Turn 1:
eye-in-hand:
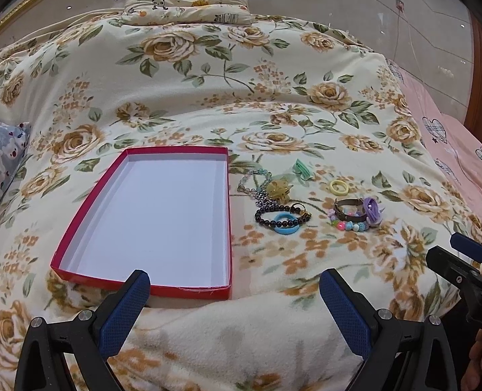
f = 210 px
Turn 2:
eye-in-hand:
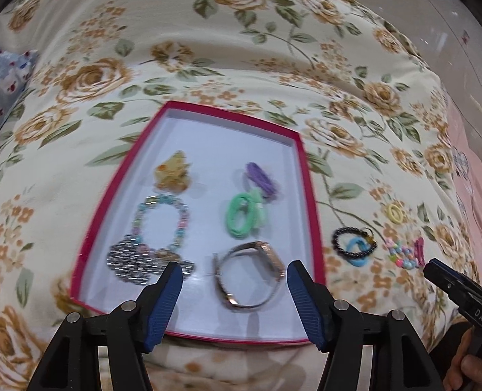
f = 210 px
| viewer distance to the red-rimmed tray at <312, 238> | 21.0 centimetres |
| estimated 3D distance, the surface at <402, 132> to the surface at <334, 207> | 59.4 centimetres |
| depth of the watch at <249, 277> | 18.1 centimetres |
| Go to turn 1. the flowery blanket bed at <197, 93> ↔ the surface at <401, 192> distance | 59.6 centimetres |
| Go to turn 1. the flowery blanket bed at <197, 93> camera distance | 56.3 centimetres |
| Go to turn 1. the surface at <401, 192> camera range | 34.1 centimetres |
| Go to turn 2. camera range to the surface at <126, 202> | 19.2 centimetres |
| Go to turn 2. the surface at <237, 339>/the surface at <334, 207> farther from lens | The surface at <334, 207> |
